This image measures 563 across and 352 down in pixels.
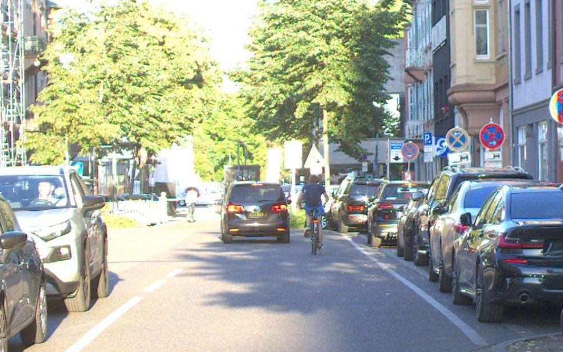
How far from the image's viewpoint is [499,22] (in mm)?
63826

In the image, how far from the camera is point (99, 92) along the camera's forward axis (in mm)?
71851

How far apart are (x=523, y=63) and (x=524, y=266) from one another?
39.7 m

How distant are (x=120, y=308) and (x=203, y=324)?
9.71 ft

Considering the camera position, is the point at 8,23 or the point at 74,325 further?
the point at 8,23

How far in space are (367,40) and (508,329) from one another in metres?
51.9

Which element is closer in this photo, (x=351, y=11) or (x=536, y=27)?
(x=536, y=27)

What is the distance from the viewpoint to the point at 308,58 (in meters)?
72.9

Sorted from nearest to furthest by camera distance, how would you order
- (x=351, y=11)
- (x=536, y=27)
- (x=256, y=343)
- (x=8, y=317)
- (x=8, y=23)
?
(x=8, y=317) < (x=256, y=343) < (x=536, y=27) < (x=351, y=11) < (x=8, y=23)

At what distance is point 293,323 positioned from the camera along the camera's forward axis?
19919mm

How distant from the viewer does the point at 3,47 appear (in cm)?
7805

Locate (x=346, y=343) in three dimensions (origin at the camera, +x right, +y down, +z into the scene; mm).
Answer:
(598, 1533, 17861)

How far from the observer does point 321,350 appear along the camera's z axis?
1724cm

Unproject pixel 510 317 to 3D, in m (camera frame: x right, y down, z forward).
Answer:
(2.34, 1.43, 19.77)

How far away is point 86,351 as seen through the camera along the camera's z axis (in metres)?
16.9

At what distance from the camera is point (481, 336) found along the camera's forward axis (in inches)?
739

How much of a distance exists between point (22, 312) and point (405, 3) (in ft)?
191

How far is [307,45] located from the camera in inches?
2765

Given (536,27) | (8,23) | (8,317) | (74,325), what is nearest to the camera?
(8,317)

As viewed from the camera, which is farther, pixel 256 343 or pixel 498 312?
pixel 498 312

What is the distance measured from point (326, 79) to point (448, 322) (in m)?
52.4

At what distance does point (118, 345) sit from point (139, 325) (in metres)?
2.17

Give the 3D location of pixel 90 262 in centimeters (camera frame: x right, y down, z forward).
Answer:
(-204, 93, 2091)
